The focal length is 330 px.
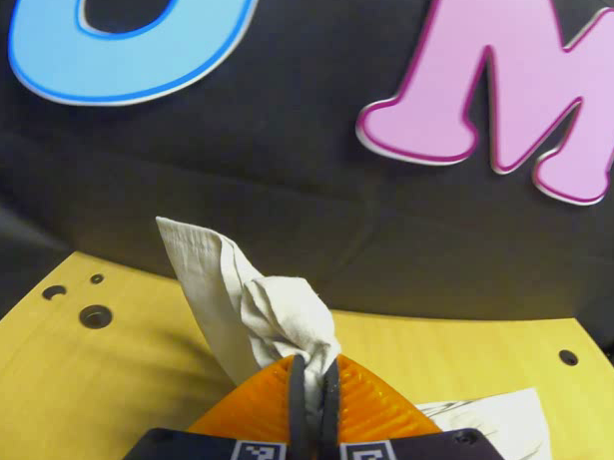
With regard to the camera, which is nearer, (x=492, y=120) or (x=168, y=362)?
(x=492, y=120)

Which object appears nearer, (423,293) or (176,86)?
(176,86)

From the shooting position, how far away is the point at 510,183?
0.288 meters

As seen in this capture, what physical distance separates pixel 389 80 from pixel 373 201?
0.455 ft

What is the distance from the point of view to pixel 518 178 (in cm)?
28.2

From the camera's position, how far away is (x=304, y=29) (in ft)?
0.685

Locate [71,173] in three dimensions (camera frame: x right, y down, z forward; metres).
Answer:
(-0.292, -0.075, 0.311)

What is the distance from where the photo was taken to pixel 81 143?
0.925ft

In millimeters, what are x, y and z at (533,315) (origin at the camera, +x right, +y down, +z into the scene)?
(428, 192, 477)

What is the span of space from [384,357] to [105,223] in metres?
0.448

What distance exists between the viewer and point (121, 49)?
209mm

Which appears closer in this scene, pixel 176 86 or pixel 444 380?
pixel 176 86

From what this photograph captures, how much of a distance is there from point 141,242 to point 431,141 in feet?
1.255

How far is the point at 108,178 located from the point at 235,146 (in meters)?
0.169

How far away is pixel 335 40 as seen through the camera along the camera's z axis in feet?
0.704

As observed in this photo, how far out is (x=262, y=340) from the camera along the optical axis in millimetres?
146

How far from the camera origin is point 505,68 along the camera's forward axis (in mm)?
206

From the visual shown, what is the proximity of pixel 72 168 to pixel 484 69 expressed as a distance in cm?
45.6

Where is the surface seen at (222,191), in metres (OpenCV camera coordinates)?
(-0.089, -0.046, 0.323)

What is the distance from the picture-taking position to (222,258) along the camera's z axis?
0.519ft

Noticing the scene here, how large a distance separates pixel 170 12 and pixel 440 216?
1.153 ft
